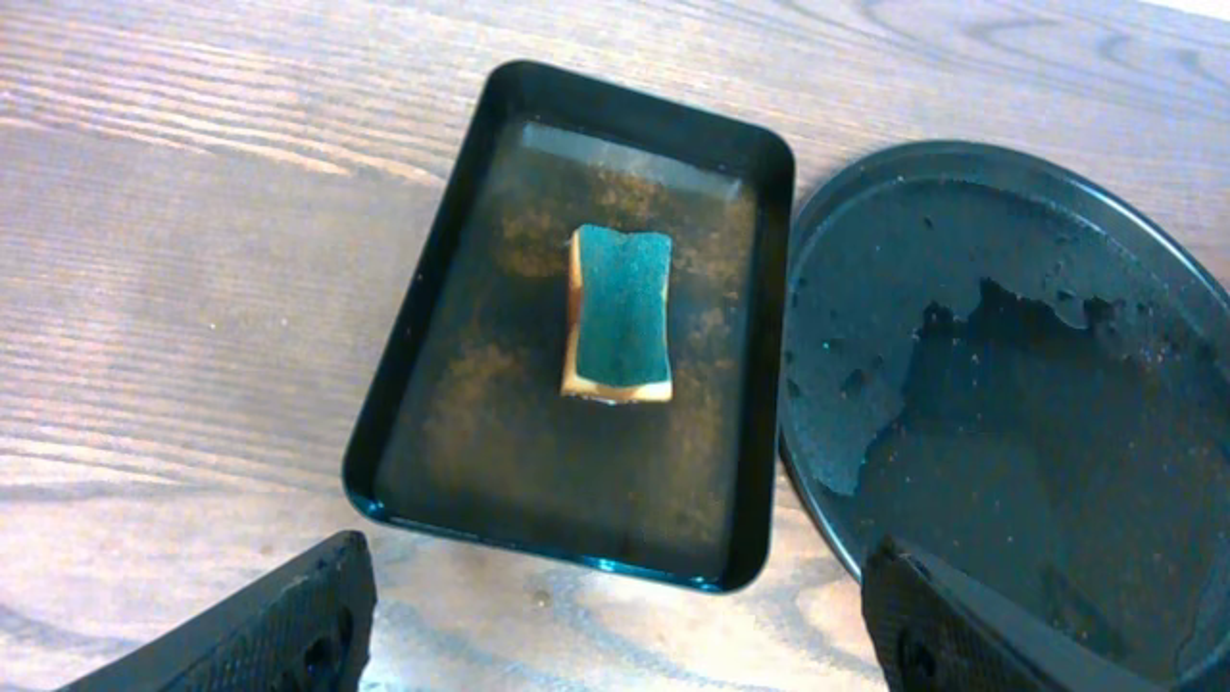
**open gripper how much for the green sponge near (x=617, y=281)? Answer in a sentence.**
That'd be about 0.048 metres.

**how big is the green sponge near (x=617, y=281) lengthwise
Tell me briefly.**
Roughly 0.090 metres at its longest.

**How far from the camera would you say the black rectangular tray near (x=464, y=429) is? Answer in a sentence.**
The camera is 0.306 metres from the black rectangular tray near (x=464, y=429).

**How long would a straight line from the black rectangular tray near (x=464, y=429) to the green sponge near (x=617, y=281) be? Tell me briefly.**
About 0.107 metres.

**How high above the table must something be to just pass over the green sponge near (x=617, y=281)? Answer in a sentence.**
It reaches 0.033 metres.

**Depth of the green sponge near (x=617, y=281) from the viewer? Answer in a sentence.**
It's 0.324 metres away.

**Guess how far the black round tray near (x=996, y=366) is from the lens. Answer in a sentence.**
It's roughly 0.388 metres from the lens.

